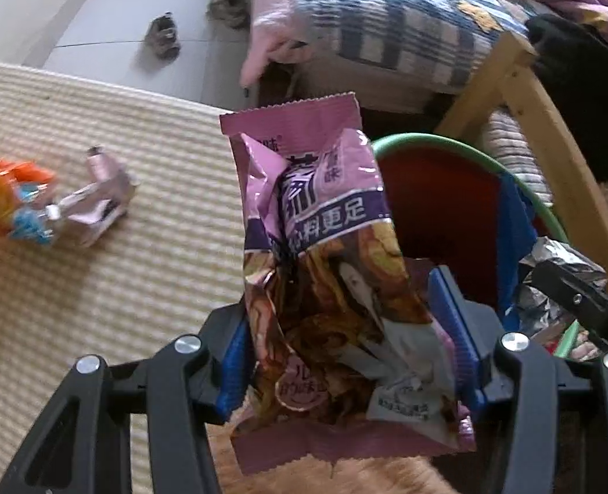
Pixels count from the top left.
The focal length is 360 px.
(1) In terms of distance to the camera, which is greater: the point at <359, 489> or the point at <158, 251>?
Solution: point at <158, 251>
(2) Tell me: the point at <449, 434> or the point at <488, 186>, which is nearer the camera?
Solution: point at <449, 434>
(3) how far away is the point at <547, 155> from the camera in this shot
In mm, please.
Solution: 291
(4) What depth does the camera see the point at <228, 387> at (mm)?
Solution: 78
